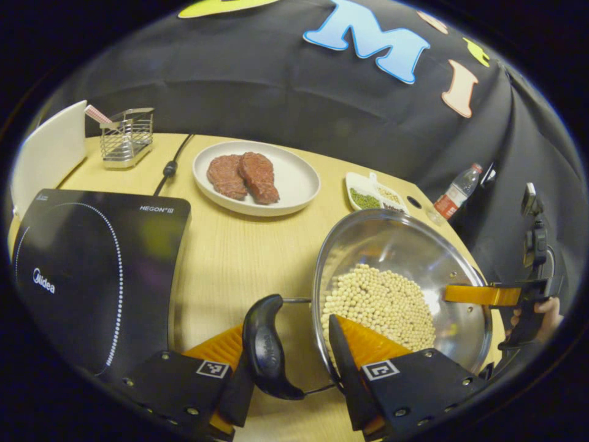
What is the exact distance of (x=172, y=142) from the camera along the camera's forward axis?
14.08 inches

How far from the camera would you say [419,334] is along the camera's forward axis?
0.18 m

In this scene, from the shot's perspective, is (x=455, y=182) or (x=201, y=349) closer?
(x=201, y=349)

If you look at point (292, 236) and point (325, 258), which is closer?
point (325, 258)

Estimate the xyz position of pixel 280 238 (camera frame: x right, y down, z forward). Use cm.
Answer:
(-1.8, 2.6, 25.4)

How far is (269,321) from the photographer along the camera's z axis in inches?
3.95

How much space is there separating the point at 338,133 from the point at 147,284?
22.62 inches

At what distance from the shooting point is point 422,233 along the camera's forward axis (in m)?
0.24

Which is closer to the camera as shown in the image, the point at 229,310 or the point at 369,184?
the point at 229,310

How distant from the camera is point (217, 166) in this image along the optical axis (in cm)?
30.2

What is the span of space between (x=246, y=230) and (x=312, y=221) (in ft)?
0.34

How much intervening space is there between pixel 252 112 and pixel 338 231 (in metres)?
0.43

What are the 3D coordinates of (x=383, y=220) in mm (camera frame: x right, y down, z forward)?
(114, -1, 233)

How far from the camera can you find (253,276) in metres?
0.20

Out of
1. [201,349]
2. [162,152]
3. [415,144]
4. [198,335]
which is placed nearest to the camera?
[201,349]

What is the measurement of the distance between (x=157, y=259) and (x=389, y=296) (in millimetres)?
268

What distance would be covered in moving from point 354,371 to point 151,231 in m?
0.19

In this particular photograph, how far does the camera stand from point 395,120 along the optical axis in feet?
1.59

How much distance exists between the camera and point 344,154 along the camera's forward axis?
562 millimetres

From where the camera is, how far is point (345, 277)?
0.726ft

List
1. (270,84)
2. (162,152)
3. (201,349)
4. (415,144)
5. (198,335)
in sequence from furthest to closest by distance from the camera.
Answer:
(415,144) → (270,84) → (162,152) → (198,335) → (201,349)

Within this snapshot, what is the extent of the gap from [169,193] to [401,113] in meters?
0.66

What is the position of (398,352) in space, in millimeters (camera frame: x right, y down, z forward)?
(58, 83, 75)
